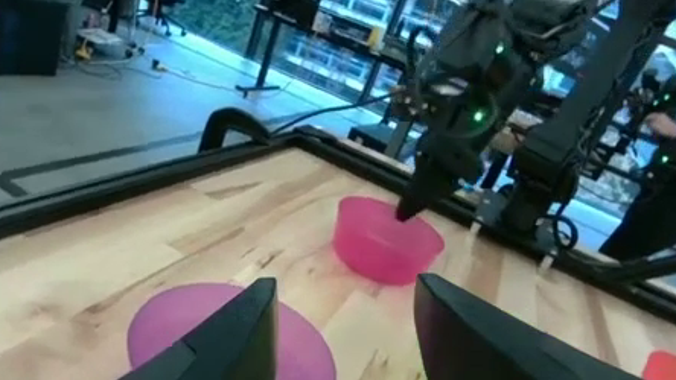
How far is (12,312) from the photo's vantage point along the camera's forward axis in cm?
28.6

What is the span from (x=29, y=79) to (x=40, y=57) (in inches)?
7.81

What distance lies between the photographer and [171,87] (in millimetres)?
4127

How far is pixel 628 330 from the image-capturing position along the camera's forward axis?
613 mm

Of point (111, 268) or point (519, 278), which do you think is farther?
point (519, 278)

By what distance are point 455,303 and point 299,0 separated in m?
4.061

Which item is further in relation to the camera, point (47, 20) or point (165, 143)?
point (47, 20)

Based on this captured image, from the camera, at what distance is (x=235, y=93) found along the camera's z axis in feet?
13.642

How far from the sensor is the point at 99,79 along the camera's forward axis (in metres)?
3.681

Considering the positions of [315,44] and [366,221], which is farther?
[315,44]

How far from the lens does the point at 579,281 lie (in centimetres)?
70.8

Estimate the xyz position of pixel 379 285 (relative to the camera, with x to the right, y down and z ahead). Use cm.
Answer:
(4.1, 9.5, 49.3)

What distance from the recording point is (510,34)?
482mm

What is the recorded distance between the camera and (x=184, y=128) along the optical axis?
3.361 m

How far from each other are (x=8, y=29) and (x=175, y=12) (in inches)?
67.97

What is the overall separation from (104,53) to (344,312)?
427.4 cm

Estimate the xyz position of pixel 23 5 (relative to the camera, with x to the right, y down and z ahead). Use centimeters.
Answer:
(-201.1, -118.7, 302.8)

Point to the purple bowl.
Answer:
[302,365]
